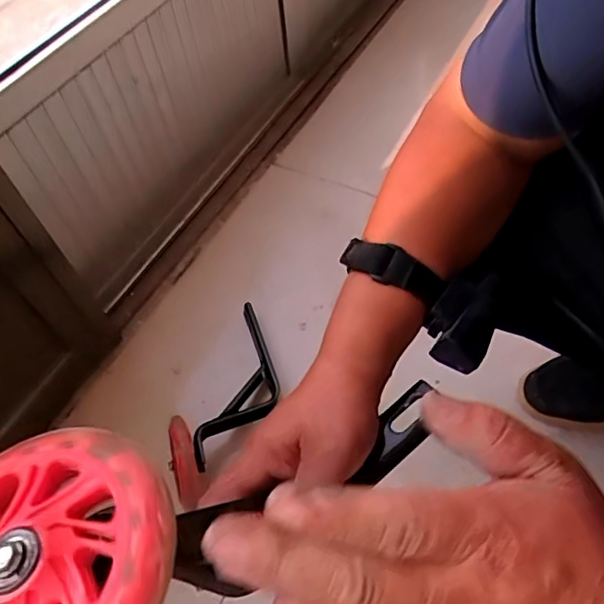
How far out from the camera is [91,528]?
20.6cm

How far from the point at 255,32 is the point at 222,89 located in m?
0.12

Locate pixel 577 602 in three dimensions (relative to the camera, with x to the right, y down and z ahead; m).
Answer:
(0.099, 0.108, 0.193)

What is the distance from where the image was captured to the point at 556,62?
0.29 m

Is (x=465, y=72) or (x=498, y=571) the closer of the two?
(x=498, y=571)

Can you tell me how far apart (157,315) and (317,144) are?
1.469 ft

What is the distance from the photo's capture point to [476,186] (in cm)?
36.1

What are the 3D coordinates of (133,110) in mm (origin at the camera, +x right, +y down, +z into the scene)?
(-268, -306, 861)

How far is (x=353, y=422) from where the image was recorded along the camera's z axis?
314 mm

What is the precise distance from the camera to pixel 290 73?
1.04 metres

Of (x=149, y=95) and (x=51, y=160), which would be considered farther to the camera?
(x=149, y=95)

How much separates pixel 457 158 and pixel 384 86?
0.83 metres

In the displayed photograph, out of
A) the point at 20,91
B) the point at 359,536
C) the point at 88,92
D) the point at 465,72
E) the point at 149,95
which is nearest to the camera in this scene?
the point at 359,536

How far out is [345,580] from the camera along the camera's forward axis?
0.606ft

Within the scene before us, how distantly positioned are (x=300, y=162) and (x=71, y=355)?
1.729 ft

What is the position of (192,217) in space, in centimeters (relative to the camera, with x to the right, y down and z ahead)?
(-18.6, -14.4, 91.5)

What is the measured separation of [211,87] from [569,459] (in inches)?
37.06

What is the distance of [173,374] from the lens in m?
0.78

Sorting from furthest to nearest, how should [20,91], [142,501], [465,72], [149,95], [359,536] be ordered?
[149,95] → [20,91] → [465,72] → [142,501] → [359,536]

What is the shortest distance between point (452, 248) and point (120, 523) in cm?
26.6

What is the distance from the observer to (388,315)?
348 millimetres

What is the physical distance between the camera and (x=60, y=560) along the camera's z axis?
0.20 meters

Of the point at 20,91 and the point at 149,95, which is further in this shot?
the point at 149,95
